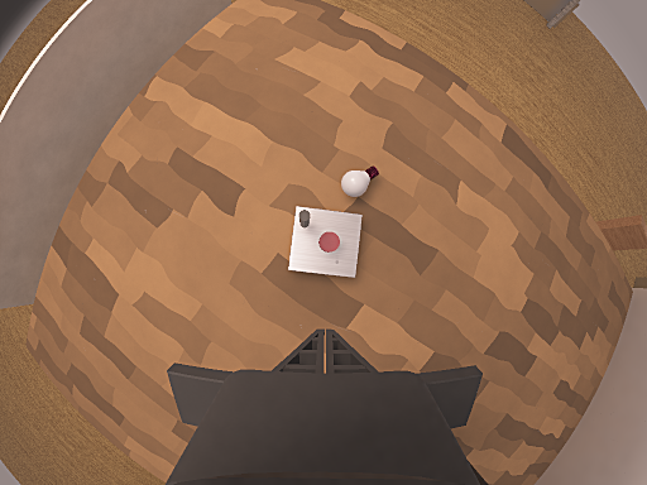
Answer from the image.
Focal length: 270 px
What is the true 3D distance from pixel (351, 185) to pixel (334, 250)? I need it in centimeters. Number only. 7.7
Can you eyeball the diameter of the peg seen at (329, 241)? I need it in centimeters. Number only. 2.2
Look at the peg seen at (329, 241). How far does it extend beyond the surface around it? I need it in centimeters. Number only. 1.6
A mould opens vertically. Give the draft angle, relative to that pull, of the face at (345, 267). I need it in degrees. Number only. 89
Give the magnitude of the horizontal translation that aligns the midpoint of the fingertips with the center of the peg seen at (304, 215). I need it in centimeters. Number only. 7.5
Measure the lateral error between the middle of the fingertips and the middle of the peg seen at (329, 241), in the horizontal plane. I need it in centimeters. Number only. 5.5
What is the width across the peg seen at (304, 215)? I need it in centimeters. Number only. 1.0
